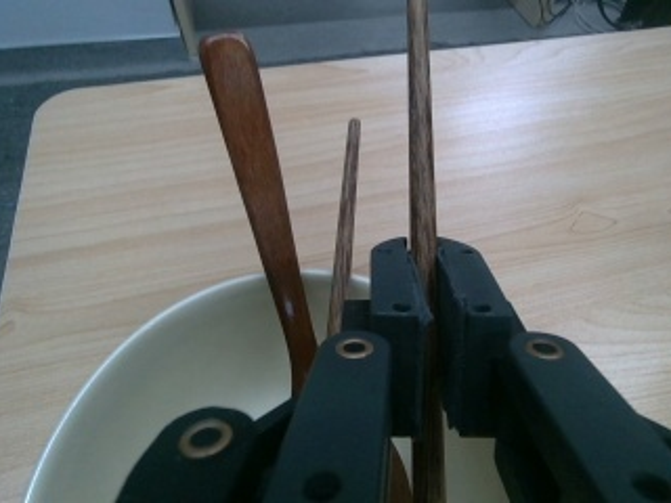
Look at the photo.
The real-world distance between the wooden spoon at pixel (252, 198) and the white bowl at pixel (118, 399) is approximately 6.8 cm.
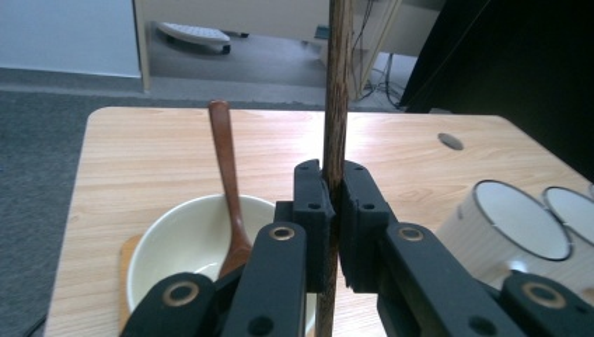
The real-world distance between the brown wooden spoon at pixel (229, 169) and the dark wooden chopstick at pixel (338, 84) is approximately 16.1 cm.
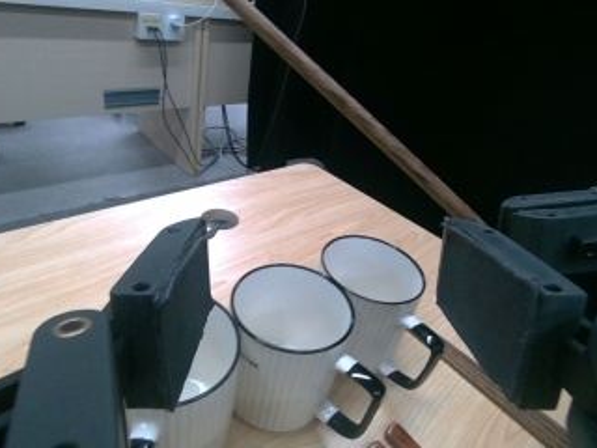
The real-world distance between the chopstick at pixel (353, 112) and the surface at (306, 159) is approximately 167.7 cm.
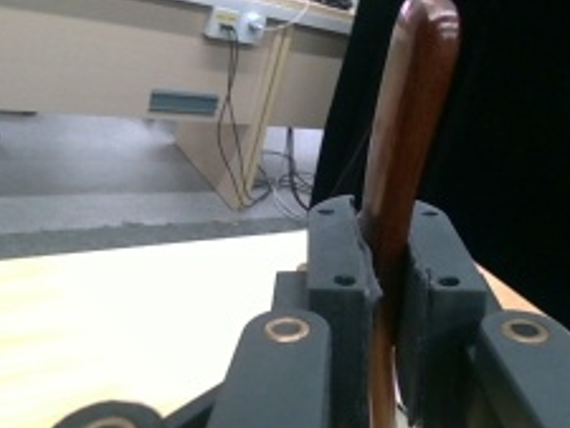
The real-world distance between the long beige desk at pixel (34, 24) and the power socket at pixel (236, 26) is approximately 52.8 cm.
